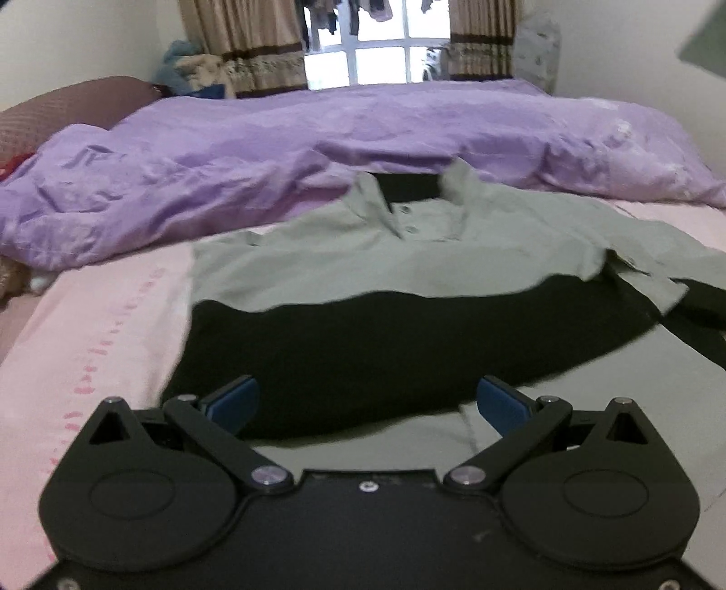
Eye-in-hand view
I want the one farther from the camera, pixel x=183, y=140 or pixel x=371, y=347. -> Pixel x=183, y=140
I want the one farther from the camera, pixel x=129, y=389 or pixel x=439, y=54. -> Pixel x=439, y=54
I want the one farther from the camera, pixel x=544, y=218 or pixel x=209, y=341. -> Pixel x=544, y=218
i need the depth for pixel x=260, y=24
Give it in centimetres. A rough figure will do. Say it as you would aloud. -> One hundred fifty-six centimetres
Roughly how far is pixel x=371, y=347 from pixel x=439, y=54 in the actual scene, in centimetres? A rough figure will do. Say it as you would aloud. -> Two hundred seventy-seven centimetres
